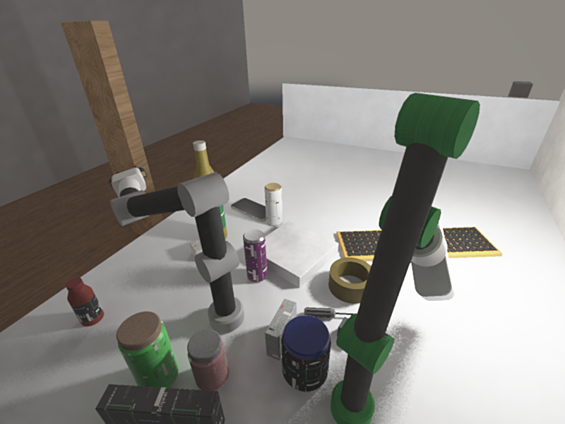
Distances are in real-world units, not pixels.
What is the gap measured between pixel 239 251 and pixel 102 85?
4.252 feet

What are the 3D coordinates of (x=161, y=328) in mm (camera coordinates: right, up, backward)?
(-201, -194, -499)

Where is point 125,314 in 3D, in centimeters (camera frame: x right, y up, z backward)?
(-35.9, -23.5, -68.6)

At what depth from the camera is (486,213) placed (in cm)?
101.7

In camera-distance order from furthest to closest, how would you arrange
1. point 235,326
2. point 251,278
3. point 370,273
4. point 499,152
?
point 499,152 > point 251,278 > point 235,326 > point 370,273

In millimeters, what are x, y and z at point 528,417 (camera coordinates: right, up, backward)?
(405, -339, -495)

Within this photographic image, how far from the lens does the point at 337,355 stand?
594mm

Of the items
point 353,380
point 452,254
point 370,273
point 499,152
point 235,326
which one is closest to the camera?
point 370,273

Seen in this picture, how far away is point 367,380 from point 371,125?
130.8 centimetres

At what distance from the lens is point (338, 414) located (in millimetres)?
476

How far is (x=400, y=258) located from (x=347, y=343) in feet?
0.474

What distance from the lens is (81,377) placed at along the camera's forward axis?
566 millimetres

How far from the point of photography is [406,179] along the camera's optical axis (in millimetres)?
307

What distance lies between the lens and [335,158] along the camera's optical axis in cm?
144.6

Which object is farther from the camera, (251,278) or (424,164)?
(251,278)

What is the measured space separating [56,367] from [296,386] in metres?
0.469

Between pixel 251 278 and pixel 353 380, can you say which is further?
pixel 251 278

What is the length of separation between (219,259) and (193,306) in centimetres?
21.9

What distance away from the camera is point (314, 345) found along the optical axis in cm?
49.4

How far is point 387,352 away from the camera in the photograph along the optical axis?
0.400 meters

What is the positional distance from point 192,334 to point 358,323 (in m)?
0.400

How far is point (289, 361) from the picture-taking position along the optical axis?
50.2cm

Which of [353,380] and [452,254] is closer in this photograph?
[353,380]
